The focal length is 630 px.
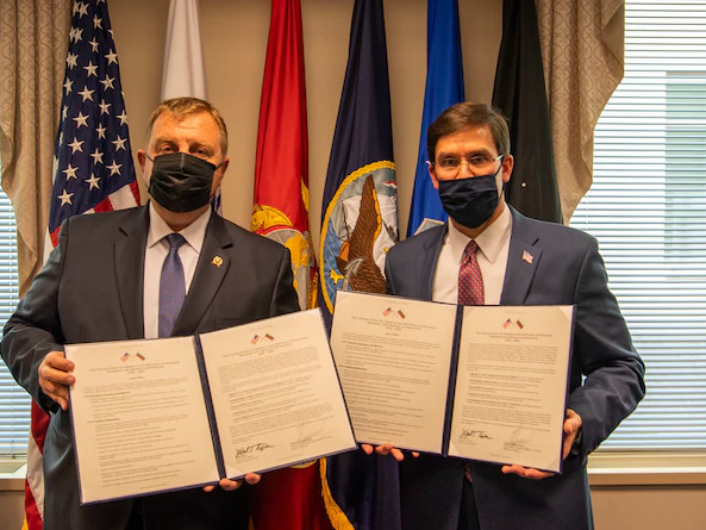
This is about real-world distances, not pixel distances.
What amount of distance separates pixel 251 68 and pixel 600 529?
2.85 m

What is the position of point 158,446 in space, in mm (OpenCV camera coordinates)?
(-489, 456, 1582)

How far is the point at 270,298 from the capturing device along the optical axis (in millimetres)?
1913

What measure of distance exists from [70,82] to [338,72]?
1.24m

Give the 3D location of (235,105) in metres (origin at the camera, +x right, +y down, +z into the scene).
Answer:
(-0.58, -0.79, 3.11)

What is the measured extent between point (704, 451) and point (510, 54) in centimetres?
226

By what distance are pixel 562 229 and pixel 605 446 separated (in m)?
1.84

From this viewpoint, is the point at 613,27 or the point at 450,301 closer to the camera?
the point at 450,301

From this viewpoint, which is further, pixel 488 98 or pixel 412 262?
pixel 488 98

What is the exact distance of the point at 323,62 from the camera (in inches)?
123

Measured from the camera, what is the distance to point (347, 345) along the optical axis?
1784 millimetres

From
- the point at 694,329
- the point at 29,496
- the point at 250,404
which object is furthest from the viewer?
the point at 694,329

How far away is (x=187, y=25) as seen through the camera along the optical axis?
2881mm

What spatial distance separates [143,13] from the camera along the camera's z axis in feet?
10.1

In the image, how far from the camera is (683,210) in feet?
10.8

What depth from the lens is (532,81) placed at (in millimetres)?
2820

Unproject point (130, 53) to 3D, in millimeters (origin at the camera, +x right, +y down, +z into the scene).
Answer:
(-1090, -1037, 3071)

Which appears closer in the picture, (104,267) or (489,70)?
(104,267)

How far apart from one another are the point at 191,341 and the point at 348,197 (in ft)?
4.67

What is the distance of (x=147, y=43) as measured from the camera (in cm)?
308

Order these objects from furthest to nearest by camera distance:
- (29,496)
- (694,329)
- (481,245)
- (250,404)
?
(694,329)
(29,496)
(481,245)
(250,404)

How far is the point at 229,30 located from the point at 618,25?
1836 millimetres

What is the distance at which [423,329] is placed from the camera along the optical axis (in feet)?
5.69
